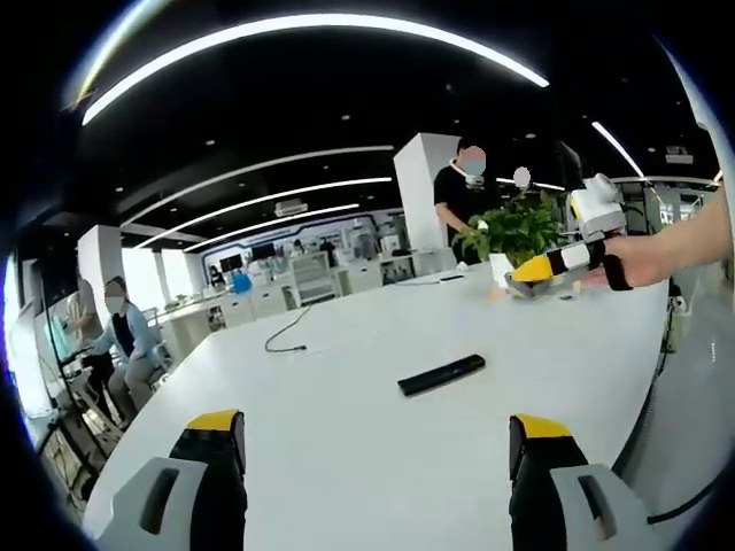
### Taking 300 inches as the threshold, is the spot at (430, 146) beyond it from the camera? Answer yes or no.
No

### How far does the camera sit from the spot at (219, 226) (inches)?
177.7

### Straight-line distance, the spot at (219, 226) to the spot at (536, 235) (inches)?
232.0

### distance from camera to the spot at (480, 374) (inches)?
14.1

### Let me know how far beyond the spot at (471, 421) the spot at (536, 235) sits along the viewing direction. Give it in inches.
14.8

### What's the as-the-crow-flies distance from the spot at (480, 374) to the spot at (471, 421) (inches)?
4.4

